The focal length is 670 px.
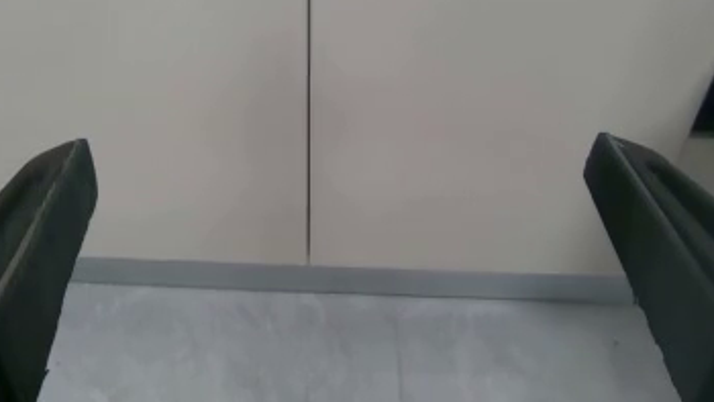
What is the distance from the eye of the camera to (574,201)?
0.831 m

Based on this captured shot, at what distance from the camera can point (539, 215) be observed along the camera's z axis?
2.788 ft

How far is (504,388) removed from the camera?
0.930m

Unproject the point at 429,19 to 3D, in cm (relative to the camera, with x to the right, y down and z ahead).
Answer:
(6.9, -17.8, 65.7)

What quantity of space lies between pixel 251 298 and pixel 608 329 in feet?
1.737

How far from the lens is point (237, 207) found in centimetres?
83.7

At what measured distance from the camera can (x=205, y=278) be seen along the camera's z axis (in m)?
1.013

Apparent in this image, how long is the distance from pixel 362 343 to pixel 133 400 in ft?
1.082

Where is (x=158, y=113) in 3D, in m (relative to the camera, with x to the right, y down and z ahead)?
(-0.224, -0.099, 0.731)

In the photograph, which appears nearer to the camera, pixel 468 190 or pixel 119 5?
pixel 119 5

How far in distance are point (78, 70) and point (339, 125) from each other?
0.953 feet

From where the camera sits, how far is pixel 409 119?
29.27 inches

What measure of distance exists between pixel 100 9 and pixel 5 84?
6.23 inches

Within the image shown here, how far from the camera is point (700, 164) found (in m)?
0.781

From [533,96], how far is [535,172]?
0.110 m

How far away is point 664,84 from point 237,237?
1.740 ft

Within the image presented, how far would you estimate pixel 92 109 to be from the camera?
2.374ft

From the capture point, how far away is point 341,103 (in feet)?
2.384

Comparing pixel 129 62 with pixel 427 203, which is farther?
pixel 427 203

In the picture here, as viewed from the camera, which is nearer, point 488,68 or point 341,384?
point 488,68

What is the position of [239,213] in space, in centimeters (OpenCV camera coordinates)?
(-15.1, 1.5, 84.3)
